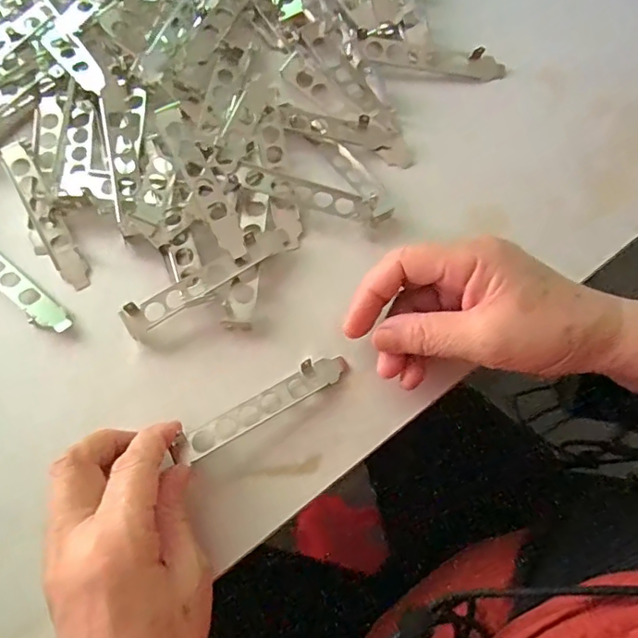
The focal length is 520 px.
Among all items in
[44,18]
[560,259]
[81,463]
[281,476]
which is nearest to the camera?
[81,463]

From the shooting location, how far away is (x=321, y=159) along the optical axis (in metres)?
0.370

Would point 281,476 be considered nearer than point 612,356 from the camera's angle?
No

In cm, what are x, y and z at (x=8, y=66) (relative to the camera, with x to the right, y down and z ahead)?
(-23.2, -19.0, 38.8)

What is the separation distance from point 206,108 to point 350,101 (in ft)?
0.351

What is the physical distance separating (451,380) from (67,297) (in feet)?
0.846

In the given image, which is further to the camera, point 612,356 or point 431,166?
point 431,166

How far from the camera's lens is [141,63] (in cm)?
37.2

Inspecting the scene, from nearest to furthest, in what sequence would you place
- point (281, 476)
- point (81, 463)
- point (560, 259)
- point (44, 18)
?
1. point (81, 463)
2. point (281, 476)
3. point (560, 259)
4. point (44, 18)

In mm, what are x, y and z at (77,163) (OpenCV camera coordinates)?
(-171, -110, 367)

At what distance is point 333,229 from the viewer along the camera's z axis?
36.0 cm

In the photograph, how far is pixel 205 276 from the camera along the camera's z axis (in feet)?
1.121

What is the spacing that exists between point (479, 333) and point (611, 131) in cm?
22.5

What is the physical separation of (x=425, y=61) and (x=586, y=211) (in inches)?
6.44

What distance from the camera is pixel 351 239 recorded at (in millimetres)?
359

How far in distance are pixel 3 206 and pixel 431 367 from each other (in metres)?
0.316

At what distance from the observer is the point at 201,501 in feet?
1.016

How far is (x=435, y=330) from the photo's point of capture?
286 millimetres

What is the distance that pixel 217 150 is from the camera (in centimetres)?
35.7

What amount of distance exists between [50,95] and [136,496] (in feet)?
0.975

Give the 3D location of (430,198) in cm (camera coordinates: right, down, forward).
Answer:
(7.9, -8.6, 36.9)

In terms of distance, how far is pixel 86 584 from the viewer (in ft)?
0.737

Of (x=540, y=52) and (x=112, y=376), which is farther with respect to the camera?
(x=540, y=52)
